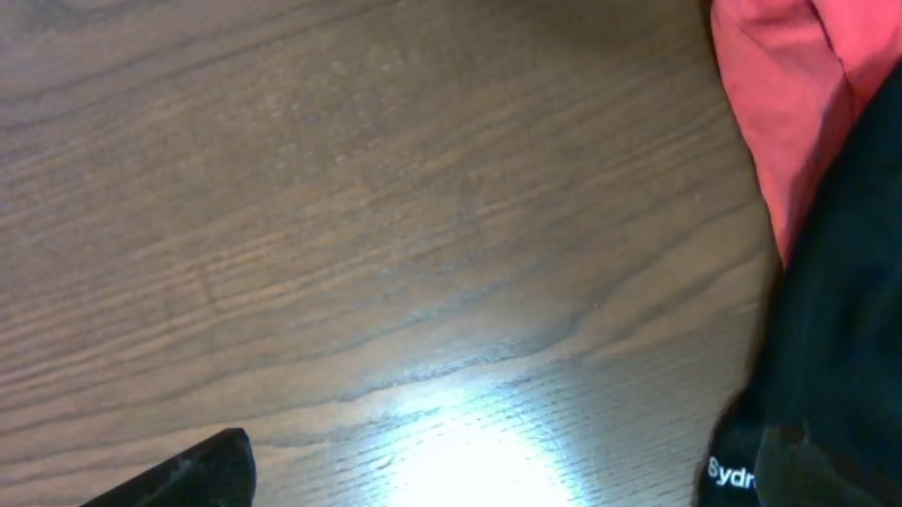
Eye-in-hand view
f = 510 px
Question: in the cam frame, jaws up or down toward the red garment near column 809, row 52
Answer: Up

Question: Do you know how far the fingertips are from the black garment near column 869, row 379? Use cm.
Answer: 22.0 cm

Question: How far must the arm move sideways so the gripper is aligned with the white logo near column 738, row 476? Use cm.
Answer: Right 11.6 cm

Question: For alignment with the red garment near column 809, row 52, what lateral step should the arm take? Use cm.
Answer: Right 13.4 cm

Question: In the tool frame, what's the up/down move from the current aim to the white logo near column 738, row 476? Use cm.
Answer: Down 12.0 cm

